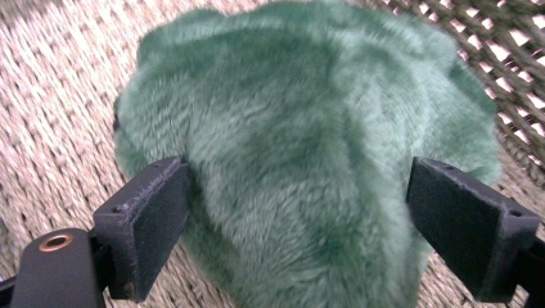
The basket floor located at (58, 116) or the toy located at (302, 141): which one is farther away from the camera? the basket floor
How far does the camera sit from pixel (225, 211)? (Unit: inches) 3.3 inches
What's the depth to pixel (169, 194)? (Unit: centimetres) 7.5 centimetres
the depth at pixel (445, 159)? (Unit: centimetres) 8.8 centimetres
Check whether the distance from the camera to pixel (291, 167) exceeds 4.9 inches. no
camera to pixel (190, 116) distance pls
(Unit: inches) 3.6 inches
